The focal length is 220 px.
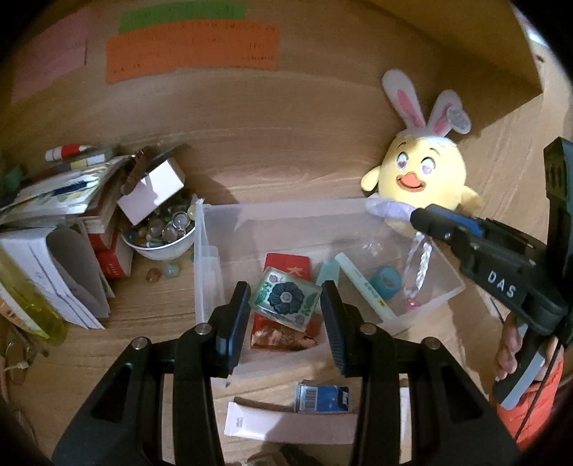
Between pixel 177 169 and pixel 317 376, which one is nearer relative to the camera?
pixel 317 376

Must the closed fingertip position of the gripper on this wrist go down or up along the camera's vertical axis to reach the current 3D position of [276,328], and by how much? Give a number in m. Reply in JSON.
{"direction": "down", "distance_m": 0.046}

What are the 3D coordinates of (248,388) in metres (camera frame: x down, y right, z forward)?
(0.138, -0.033, 0.157)

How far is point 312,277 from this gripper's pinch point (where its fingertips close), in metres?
0.131

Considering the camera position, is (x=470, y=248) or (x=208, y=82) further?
(x=208, y=82)

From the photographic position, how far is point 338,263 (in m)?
0.264

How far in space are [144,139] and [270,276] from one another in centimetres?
23.1

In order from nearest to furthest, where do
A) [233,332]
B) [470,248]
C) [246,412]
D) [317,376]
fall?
[233,332]
[470,248]
[246,412]
[317,376]

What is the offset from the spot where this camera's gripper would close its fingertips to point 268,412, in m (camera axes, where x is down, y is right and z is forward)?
(0.114, -0.014, 0.006)

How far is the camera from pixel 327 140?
1.013 ft

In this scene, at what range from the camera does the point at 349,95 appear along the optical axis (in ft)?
0.874

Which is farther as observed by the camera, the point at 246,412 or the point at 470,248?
the point at 246,412

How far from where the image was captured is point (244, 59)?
19.3cm

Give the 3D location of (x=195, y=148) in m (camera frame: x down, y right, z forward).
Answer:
(-0.106, -0.115, 0.248)

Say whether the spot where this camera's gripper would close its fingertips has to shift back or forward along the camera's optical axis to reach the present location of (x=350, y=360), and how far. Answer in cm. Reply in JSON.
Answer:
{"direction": "back", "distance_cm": 6.8}

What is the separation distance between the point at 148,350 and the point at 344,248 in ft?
0.910

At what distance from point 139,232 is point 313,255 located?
0.213m

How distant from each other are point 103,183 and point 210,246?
139 millimetres

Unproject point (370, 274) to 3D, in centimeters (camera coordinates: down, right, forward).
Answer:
(5.5, 11.0, 27.2)

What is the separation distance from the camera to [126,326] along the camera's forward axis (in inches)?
6.83

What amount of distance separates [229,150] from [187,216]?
10.6 cm

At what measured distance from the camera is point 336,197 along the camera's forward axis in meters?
0.392

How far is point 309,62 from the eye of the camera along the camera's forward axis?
0.718ft

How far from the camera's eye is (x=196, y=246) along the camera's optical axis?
17.2 cm

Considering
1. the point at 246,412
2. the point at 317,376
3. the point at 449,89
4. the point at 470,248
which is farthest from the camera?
the point at 449,89

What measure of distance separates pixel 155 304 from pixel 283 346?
146 millimetres

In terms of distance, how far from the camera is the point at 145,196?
187 mm
